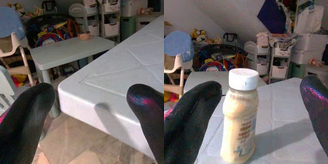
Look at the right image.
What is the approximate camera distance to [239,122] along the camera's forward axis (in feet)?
0.576

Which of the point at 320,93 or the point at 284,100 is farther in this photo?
the point at 284,100

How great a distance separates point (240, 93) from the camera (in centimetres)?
17.1

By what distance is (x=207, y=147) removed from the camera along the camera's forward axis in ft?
0.769

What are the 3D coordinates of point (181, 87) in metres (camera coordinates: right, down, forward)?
(-0.624, 0.051, 1.355)

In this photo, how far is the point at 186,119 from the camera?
2.39 inches

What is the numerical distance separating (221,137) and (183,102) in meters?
0.212

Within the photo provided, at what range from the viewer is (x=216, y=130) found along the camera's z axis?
10.76 inches

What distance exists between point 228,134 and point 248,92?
2.47 inches

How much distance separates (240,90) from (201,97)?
98 mm

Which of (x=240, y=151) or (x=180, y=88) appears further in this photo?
(x=180, y=88)

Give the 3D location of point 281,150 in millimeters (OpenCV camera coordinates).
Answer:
(62, 118, 237)

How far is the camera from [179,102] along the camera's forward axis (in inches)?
2.72

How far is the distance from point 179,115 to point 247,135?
0.144 m

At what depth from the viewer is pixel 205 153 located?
8.73 inches

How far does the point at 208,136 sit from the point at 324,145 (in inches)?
8.76

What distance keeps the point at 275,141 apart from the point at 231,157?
9.8cm

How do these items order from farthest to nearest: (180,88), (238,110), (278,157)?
(180,88), (278,157), (238,110)

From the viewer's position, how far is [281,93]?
468 mm

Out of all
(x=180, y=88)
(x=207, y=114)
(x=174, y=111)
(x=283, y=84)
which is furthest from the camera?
(x=180, y=88)

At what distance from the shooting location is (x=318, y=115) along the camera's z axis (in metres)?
0.077

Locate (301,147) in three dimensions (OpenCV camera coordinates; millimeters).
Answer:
(100, 117, 247)

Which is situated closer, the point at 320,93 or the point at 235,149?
the point at 320,93
